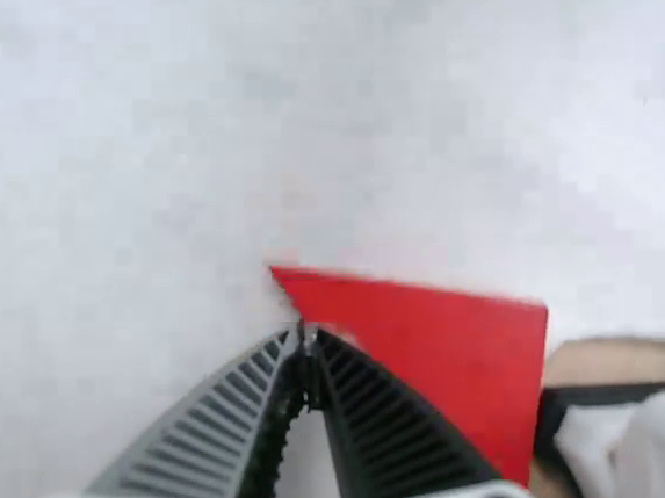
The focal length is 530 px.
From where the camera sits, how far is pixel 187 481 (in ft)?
0.28

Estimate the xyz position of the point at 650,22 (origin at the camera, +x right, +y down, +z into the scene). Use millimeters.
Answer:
(80, -57, 133)

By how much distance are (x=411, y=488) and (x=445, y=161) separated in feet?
0.25

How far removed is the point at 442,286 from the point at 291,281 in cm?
3.7

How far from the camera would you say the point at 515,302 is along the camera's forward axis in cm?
13.1

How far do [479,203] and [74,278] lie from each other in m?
0.10

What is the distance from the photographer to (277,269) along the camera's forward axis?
127mm

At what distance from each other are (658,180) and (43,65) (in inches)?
5.96

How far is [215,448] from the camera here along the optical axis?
92mm

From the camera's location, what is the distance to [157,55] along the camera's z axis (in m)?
0.12

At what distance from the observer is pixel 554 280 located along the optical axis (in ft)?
0.44

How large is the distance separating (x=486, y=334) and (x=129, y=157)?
95mm

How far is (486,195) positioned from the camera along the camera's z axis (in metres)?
0.13

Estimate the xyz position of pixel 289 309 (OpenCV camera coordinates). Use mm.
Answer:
(-10, 15, 128)

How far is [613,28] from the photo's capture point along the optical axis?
13.2cm

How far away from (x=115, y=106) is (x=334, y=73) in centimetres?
5.2

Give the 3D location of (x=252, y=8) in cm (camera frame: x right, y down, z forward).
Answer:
(-1.9, -5.7, 12.4)

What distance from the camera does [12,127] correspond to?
0.12 m
